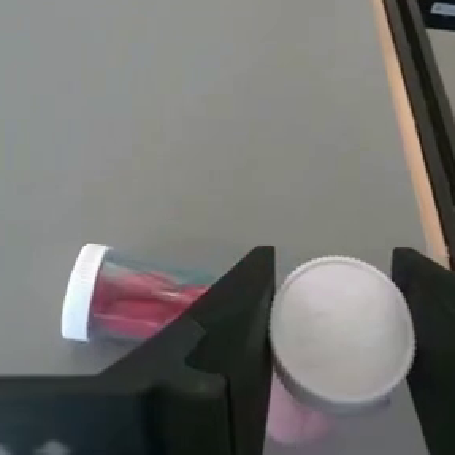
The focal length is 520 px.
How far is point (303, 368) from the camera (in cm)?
8.1
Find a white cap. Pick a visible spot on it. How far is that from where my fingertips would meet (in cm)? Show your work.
Where the fingertips would meet: at (336, 270), depth: about 11.0 cm
White cap: at (341, 327), depth: about 8.5 cm
Ahead = object depth - fingertip depth = 8.5 - 11.0 = -2.5 cm
Right of the fingertips: about -0.1 cm
Down from the fingertips: about 0.5 cm
Straight-line distance = sqrt(ahead^2 + right^2 + down^2) = sqrt((-2.5)^2 + (-0.1)^2 + 0.5^2) = 2.6 cm
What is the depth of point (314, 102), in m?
0.220
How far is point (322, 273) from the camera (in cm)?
9.2
